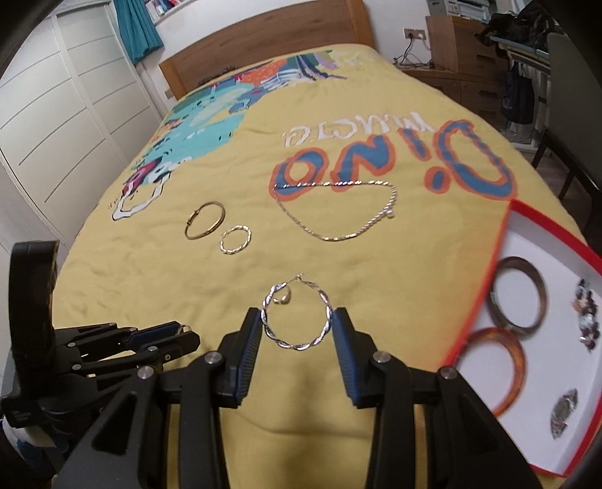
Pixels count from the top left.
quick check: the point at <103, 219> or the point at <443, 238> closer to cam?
point at <443, 238>

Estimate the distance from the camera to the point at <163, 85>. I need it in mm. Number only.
1305

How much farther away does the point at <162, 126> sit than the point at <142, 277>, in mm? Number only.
809

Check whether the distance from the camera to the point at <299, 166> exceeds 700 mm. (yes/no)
no

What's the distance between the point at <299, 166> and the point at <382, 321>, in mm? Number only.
243

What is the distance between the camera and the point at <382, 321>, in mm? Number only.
166

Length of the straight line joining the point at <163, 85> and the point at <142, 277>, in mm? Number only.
1988

